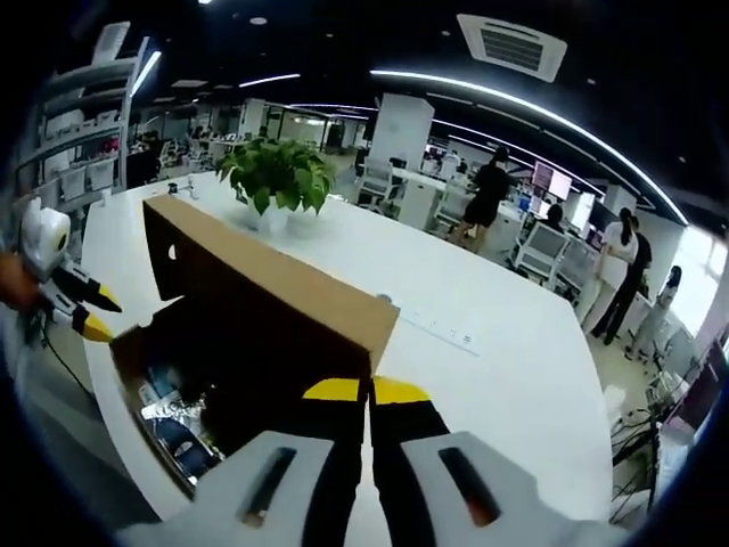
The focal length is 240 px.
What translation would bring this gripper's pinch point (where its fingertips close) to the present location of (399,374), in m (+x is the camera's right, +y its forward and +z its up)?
(0.045, 0.245, -0.120)

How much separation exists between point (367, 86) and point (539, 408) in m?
6.06

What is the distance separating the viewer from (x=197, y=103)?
4069mm

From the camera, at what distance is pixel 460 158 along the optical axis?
4972mm

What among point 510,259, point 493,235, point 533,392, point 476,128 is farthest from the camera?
point 476,128

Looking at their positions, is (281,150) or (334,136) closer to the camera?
(281,150)

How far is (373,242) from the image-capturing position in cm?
83.3

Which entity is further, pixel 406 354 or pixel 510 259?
pixel 510 259

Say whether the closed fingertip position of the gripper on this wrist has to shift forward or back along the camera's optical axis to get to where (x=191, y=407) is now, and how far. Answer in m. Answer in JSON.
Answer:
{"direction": "forward", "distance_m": 0.052}

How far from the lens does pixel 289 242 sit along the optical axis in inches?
27.49

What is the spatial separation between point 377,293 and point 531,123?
5450 mm

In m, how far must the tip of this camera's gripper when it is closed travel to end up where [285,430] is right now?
0.08

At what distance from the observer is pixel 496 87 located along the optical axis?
8.654 ft

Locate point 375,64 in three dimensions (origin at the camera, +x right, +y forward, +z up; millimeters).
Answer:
(185, 3315, 3894)

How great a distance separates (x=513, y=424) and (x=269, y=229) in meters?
0.81

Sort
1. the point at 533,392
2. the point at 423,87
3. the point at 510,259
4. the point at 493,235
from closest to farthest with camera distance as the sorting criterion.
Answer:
the point at 533,392 < the point at 510,259 < the point at 493,235 < the point at 423,87

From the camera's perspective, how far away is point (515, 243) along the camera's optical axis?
2428 millimetres

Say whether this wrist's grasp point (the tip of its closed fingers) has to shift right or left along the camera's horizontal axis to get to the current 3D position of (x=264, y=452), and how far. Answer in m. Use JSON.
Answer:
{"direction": "left", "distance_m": 0.039}

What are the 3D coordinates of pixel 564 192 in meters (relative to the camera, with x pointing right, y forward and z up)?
(2.638, 2.246, 1.031)

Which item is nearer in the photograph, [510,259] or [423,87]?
[510,259]

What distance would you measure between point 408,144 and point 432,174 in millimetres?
924

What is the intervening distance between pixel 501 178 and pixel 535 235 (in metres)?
0.76

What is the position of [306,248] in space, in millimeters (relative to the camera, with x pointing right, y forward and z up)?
(-171, 685, 60)

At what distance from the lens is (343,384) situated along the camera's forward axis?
95mm

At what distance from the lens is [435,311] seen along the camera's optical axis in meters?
0.55

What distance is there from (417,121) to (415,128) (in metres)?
0.19

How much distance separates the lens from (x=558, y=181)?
2.24m
